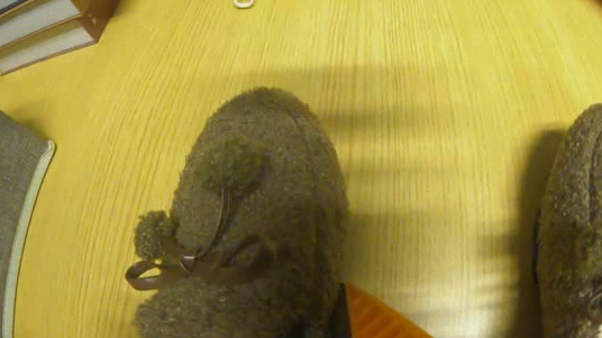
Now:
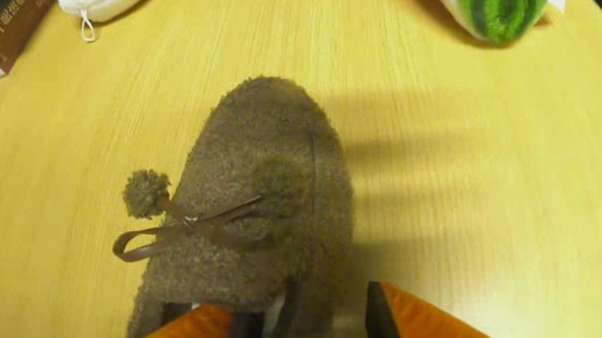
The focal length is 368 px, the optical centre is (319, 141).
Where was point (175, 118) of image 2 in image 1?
[453, 125]
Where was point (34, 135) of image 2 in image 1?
[185, 130]
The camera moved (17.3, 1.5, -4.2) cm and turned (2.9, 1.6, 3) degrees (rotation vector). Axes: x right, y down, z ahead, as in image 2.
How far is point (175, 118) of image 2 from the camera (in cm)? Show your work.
Match in image 1: (453, 125)
Lens distortion: too large to triangulate
Depth: about 24.7 cm
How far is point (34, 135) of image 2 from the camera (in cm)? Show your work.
Match in image 1: (185, 130)
Lens distortion: too large to triangulate
Depth: about 26.9 cm
